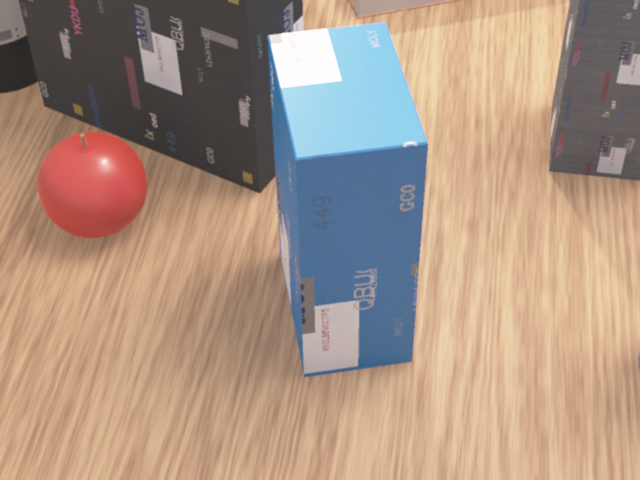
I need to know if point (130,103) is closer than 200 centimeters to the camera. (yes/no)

yes

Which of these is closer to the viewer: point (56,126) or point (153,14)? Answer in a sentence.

That's point (153,14).

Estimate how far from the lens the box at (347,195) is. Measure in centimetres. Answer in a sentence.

Its depth is about 52 centimeters.

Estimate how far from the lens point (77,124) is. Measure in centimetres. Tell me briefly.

About 77 centimeters from the camera.

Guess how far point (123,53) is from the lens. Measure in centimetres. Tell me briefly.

Around 70 centimeters.

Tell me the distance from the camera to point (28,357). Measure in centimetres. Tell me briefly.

About 63 centimeters.

